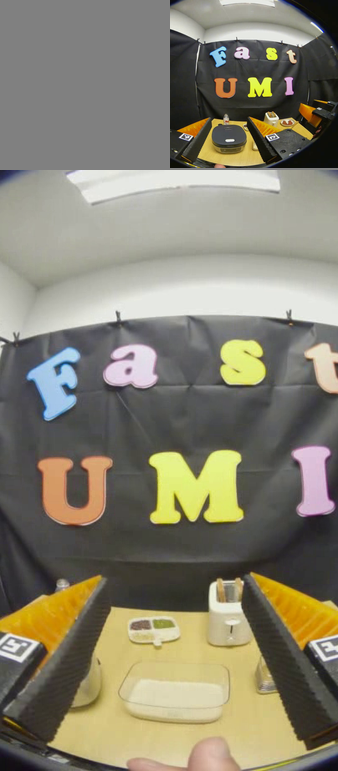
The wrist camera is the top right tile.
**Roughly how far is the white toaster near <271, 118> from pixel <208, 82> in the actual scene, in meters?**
It's about 0.933 m.

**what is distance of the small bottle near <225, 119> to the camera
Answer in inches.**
It's 25.0 in away.

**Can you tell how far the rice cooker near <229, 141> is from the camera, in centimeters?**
Roughly 27.5 cm.

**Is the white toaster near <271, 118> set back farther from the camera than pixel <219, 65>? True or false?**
False

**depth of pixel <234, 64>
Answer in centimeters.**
Estimated at 98.9 cm.

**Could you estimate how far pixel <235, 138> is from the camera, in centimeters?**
It's about 31.0 cm away.

